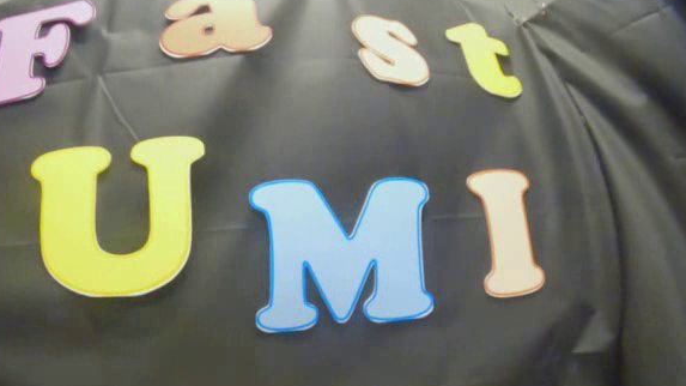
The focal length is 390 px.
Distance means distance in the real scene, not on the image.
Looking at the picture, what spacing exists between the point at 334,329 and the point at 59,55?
38.23 inches

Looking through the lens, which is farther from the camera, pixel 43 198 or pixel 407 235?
pixel 407 235

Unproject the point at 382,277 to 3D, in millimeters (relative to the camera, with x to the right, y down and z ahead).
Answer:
(85, 185, 754)

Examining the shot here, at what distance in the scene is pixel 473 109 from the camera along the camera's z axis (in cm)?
96.6

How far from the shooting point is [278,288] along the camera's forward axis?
684mm

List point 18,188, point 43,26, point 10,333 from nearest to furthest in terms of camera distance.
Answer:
point 10,333 < point 18,188 < point 43,26

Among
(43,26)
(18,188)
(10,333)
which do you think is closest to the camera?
(10,333)

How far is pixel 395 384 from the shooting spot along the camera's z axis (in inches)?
27.56

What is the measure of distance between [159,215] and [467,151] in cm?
71.7

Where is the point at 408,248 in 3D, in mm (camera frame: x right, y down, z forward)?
(141, 123, 787)

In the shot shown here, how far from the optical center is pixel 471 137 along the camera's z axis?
927 mm

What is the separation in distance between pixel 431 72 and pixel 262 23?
44.8cm

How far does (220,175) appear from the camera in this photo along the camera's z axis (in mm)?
704

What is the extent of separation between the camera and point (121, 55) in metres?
0.754

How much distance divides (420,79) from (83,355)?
1.046 metres

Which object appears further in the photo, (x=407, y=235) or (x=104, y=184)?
(x=407, y=235)

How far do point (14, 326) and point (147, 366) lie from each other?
287 mm

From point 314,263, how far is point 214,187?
0.817 ft

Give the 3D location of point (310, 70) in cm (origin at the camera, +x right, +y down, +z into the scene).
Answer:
(-5.2, -32.3, 85.6)

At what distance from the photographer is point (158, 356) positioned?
57.9 centimetres

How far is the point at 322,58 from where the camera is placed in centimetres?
88.1

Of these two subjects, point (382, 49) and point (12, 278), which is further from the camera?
point (382, 49)

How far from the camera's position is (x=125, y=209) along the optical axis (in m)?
0.630
